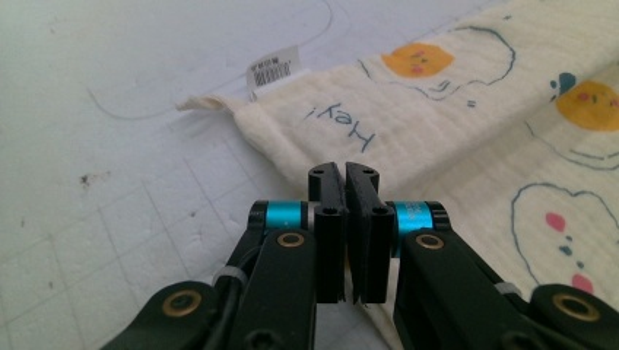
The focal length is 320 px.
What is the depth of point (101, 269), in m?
0.119
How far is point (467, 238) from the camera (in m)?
0.126
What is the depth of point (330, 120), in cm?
13.8
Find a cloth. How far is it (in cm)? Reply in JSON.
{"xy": [476, 113], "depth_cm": 13.1}
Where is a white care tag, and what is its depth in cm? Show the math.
Location: (276, 69)
Edges: (247, 84), (298, 58)
Size in the image = sqrt((298 - 247)**2 + (84 - 58)**2) = 57 px
Physical size ~ 3.2 cm
Distance from the camera = focal length * physical size / size in the image = 320 * 3.2 / 57 = 18.0 cm
